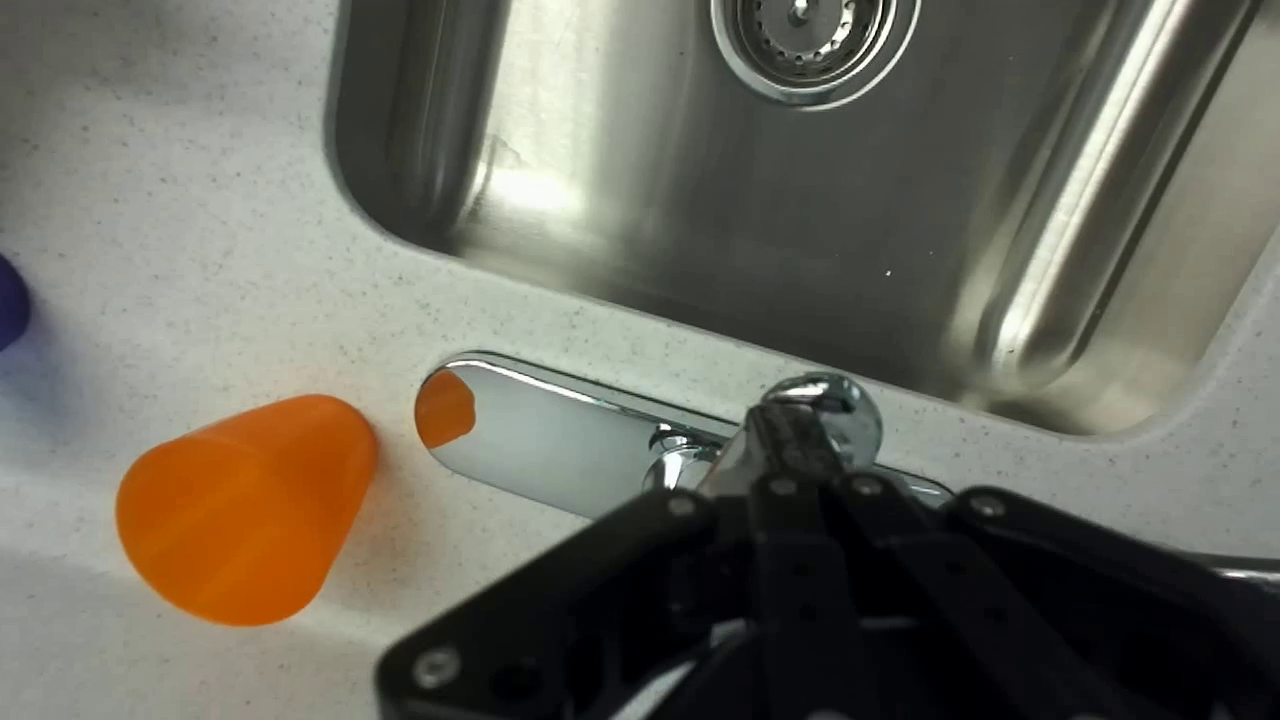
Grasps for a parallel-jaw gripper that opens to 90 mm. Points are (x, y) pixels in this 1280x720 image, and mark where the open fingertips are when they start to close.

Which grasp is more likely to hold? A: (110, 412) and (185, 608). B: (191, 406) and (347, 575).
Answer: B

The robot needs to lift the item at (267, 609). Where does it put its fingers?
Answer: [[172, 422], [342, 579]]

